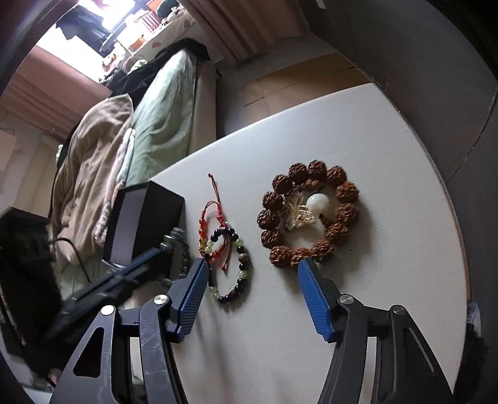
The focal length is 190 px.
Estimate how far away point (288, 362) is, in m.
0.13
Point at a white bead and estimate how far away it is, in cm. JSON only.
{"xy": [317, 204], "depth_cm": 14.1}
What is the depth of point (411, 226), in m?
0.11
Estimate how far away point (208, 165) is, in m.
0.25
